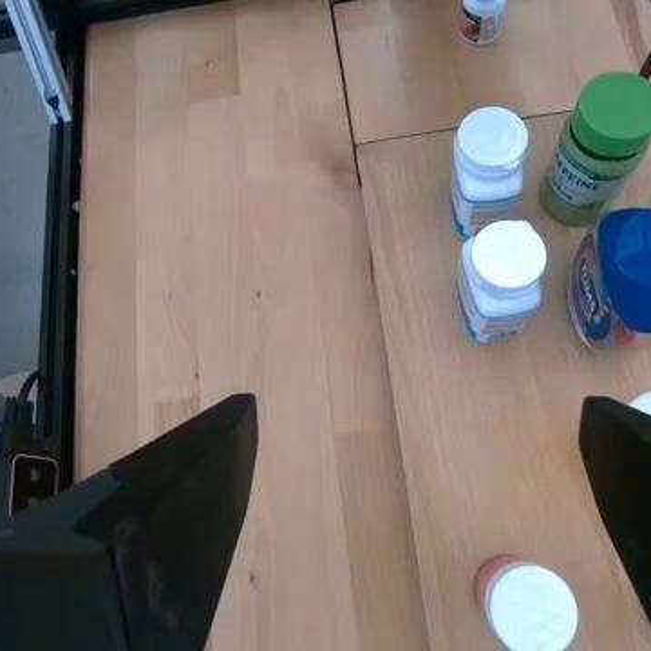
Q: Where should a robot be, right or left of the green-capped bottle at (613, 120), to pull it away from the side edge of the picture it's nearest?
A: left
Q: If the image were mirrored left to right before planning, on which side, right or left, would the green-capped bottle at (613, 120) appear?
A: left
